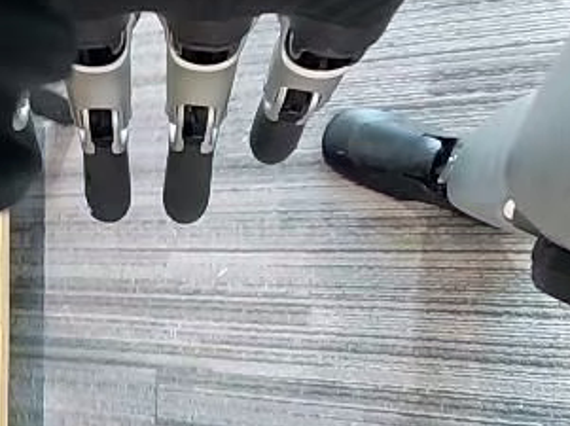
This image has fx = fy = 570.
**Question:** Work out which of the floor at (320, 370) and the spot at (347, 8) is closer to the camera.
**Answer:** spot at (347, 8)

**Question:** Which is closer to where the photo was taken from, the spot at (334, 298) or the spot at (194, 118)?
**Answer:** spot at (194, 118)

**Question:** The spot at (519, 288) — depth (mm)? Just the number.
**Answer:** 546

